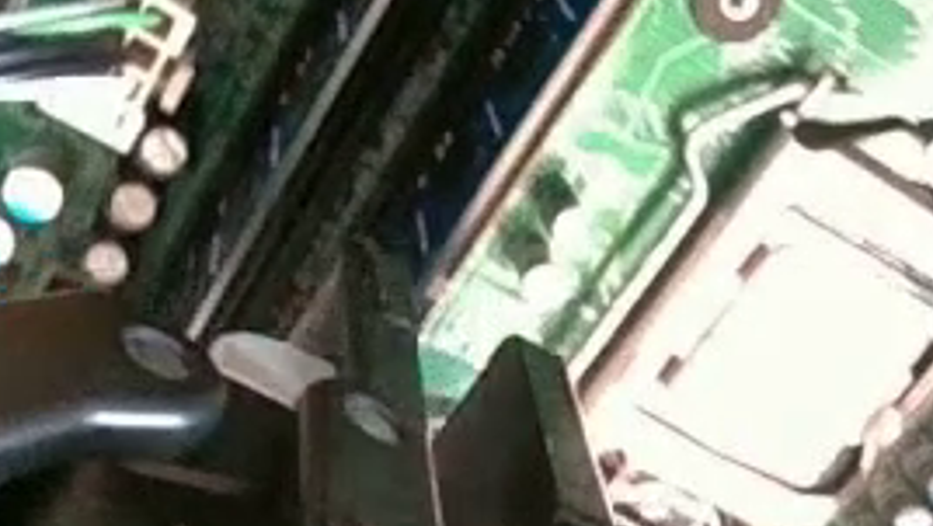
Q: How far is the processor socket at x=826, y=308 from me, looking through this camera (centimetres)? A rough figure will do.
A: 20 centimetres
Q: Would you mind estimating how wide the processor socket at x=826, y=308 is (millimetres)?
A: 59 millimetres
